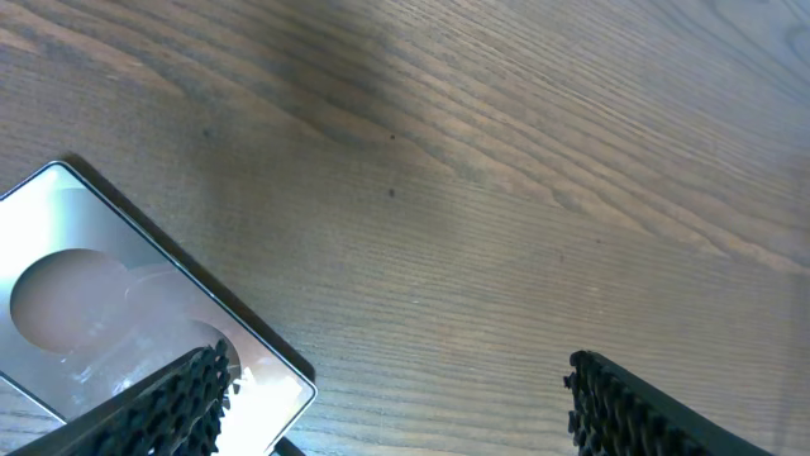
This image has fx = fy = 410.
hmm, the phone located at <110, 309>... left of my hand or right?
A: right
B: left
B

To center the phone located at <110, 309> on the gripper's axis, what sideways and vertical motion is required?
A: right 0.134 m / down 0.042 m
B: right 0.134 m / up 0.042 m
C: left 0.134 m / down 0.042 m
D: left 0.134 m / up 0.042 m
C

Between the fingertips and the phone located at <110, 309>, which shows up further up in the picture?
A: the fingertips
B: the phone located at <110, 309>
B

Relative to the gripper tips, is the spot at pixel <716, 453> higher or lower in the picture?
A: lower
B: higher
A

